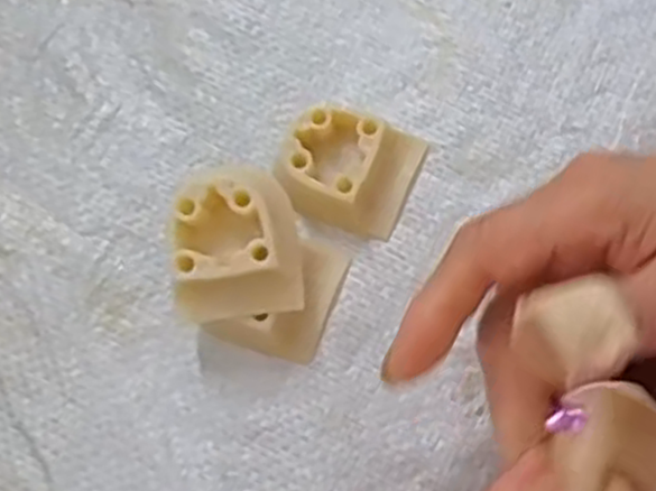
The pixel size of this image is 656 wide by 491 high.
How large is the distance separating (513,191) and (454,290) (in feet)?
0.282

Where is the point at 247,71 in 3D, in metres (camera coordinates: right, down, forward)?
(-0.026, -0.059, 0.309)

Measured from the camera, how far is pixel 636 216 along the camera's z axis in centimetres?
18.8

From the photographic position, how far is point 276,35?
31.2cm

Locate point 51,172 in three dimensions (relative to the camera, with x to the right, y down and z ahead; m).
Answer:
(-0.089, -0.023, 0.303)

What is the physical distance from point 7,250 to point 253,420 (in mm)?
98

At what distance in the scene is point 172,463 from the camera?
0.870ft

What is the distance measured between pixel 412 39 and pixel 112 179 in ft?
0.368

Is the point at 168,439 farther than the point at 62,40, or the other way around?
the point at 62,40

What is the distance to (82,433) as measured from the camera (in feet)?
0.891

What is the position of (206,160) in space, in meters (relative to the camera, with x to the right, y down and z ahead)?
(-0.039, -0.028, 0.300)

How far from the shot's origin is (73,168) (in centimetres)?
30.3

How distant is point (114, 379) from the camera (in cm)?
27.6

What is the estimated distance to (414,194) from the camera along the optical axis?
283 millimetres

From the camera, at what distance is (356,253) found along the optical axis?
279 millimetres

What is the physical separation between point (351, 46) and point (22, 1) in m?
0.118

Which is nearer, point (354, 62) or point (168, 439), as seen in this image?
point (168, 439)

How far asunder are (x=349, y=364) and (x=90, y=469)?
0.084 m

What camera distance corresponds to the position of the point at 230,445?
0.265 meters

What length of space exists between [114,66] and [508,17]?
5.42 inches
